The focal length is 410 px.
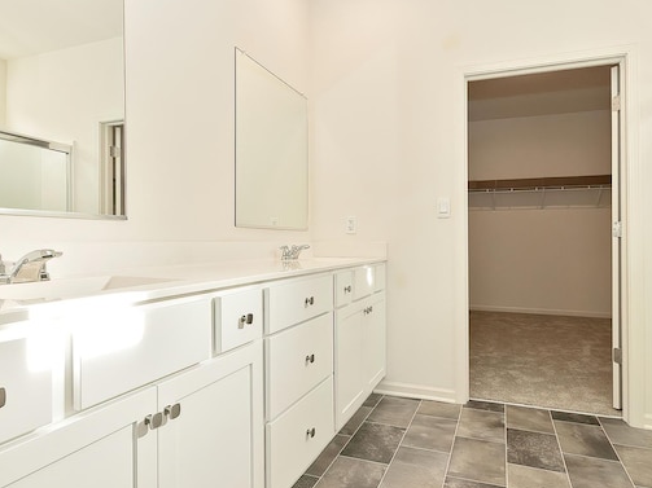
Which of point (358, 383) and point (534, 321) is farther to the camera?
point (534, 321)

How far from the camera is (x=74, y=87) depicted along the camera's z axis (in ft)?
4.41

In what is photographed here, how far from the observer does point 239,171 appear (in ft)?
6.94

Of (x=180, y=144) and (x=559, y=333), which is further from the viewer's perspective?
(x=559, y=333)

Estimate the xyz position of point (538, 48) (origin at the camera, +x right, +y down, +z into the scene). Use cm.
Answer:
(123, -113, 233)

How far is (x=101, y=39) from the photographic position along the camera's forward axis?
4.67 ft

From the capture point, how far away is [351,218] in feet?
8.99

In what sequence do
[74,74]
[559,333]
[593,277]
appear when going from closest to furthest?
[74,74] → [559,333] → [593,277]

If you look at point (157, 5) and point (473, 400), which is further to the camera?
point (473, 400)

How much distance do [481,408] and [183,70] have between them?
2337 mm

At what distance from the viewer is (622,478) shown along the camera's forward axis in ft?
5.24

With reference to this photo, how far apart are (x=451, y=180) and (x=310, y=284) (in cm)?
131

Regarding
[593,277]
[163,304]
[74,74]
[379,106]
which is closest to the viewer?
[163,304]

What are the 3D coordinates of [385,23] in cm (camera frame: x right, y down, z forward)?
(39, -143, 268)

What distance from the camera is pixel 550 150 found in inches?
196

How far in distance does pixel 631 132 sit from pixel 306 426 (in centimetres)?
220

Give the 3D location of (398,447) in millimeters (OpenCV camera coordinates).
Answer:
(348, 969, 1919)

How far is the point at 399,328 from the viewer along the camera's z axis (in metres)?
2.62

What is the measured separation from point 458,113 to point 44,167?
2.11 m

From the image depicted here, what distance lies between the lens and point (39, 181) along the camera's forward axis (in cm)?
126

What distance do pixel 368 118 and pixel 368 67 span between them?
1.09 feet

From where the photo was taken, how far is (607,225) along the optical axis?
478 centimetres

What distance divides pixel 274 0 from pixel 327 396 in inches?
86.8
